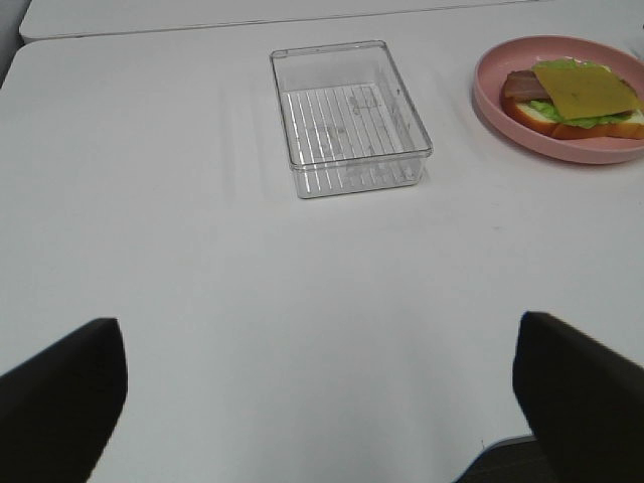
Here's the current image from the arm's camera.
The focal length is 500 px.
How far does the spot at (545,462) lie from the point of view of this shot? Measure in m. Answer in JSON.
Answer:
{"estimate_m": 0.337}
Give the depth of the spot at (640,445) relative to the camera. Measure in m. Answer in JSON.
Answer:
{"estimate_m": 0.079}
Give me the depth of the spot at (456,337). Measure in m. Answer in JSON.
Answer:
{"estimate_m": 0.385}
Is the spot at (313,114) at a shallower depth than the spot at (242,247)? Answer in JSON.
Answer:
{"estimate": false}
